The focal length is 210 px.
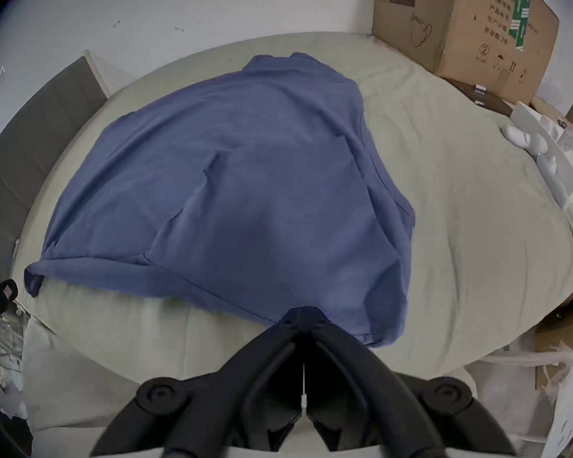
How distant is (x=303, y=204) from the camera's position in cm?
18.8

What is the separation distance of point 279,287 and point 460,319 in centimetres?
16.1

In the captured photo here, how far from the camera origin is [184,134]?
0.29 metres

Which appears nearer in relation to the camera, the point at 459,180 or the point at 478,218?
the point at 478,218

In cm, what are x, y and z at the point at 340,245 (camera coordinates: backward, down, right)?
(-16.2, 1.3, 4.4)

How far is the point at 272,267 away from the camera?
16.4cm

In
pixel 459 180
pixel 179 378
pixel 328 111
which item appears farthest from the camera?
pixel 328 111

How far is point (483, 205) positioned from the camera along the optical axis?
0.17m

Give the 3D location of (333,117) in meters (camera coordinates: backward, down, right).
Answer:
(-0.238, -0.145, 0.059)

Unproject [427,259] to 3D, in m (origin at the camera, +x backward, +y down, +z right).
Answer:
(-0.152, 0.028, 0.124)

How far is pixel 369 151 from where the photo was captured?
21.2cm

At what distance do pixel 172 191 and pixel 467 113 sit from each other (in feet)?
1.77

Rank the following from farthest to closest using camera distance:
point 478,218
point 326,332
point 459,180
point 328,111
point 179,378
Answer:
point 328,111
point 459,180
point 478,218
point 179,378
point 326,332

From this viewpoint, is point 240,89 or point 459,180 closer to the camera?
point 459,180

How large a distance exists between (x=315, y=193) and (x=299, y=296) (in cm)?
9.6

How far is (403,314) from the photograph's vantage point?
0.414 feet

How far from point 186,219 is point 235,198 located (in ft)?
0.18

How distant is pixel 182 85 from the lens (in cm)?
43.3

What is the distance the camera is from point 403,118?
0.821 feet

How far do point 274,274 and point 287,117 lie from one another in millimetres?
222

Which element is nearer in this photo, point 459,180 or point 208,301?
point 208,301

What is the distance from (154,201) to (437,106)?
48.8 cm

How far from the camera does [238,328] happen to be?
0.481 ft
